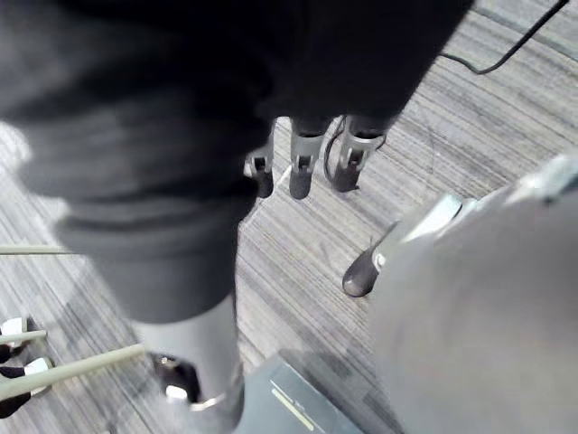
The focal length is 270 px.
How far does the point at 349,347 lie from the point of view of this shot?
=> approximately 568 mm
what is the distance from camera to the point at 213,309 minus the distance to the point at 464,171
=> approximately -455 mm
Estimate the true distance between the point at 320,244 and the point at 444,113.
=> approximately 357 mm
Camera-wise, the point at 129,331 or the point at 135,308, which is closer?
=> the point at 135,308
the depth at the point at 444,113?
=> approximately 537 mm
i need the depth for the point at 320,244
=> approximately 602 mm
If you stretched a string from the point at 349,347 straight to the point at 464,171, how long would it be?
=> approximately 415 mm
